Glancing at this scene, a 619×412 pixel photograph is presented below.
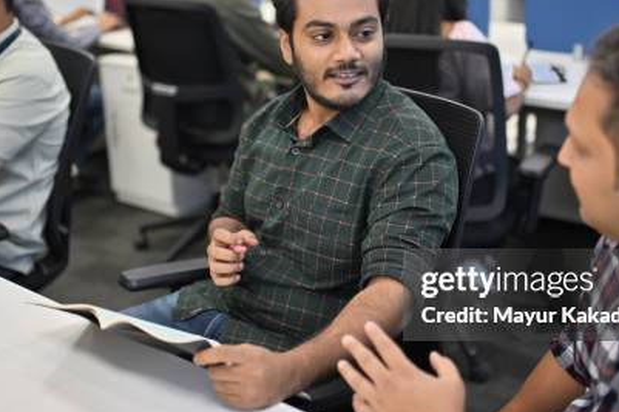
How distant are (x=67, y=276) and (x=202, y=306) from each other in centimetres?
163

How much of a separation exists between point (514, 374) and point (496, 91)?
0.78 metres

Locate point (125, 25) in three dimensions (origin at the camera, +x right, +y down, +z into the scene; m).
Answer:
(-0.82, -0.81, 3.83)

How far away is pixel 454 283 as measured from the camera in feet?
4.29

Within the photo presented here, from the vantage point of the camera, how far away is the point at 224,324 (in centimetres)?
143

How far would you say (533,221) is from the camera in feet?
7.41

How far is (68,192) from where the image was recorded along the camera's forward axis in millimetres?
1922

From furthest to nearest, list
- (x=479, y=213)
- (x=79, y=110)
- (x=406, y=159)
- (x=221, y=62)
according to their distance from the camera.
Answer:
(x=221, y=62) → (x=479, y=213) → (x=79, y=110) → (x=406, y=159)

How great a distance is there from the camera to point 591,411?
2.93 feet

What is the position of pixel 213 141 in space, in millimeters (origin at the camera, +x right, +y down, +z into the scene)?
(-320, -217, 2865)

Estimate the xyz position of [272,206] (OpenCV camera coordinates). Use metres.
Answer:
(-0.06, 0.00, 1.41)

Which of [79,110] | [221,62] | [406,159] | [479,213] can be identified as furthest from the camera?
[221,62]

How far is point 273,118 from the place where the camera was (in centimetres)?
147

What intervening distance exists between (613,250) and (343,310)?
15.8 inches

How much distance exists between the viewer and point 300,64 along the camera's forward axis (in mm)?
1411

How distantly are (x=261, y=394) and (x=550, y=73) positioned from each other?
1912 mm

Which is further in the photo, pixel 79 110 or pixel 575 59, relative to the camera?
pixel 575 59

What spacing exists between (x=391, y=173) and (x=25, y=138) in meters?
0.89

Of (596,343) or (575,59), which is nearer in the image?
(596,343)

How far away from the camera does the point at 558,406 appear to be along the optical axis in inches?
42.0

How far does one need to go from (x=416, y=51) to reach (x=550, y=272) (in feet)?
3.11

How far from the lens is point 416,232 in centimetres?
124

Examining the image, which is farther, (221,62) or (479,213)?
(221,62)
